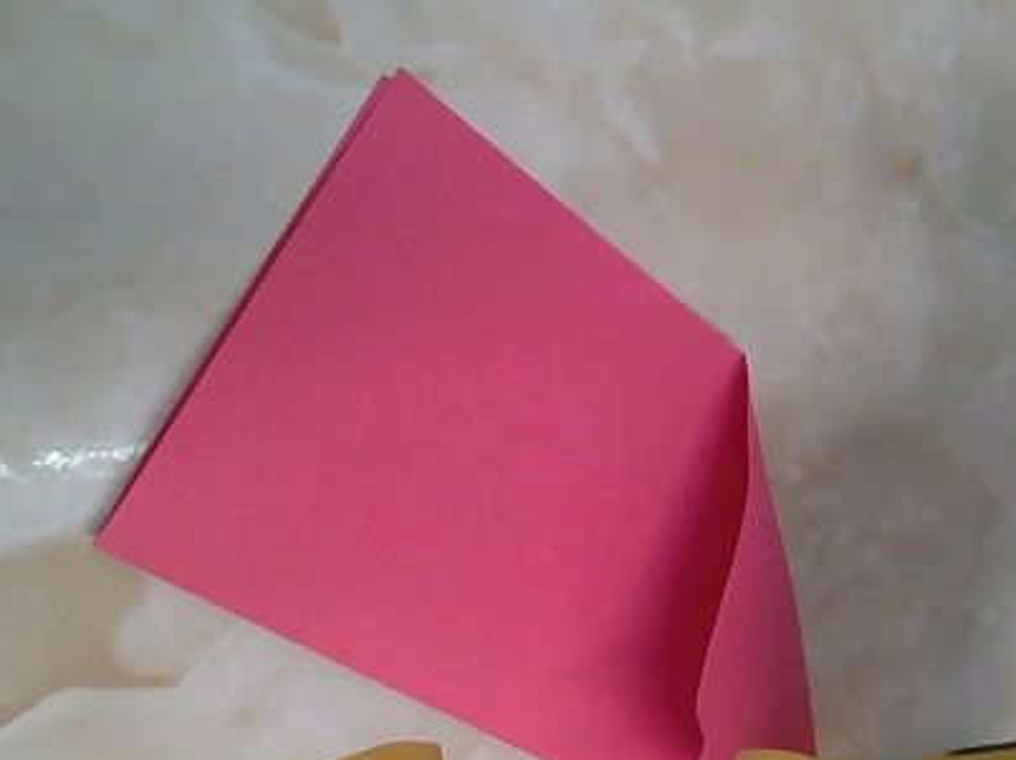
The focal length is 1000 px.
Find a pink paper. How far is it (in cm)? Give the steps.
Pixel: (456, 460)
Edge pixels: (420, 697), (669, 296)
Size in pixels = √((669 − 420)² + (697 − 296)²) = 472 px
Physical size ≈ 9.5 cm
Distance from the camera = focal length × physical size / size in pixels = 1000 × 9.5 / 472 = 20.1 cm
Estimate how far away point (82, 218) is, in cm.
14.9
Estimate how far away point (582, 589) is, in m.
0.202
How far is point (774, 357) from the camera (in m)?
0.228
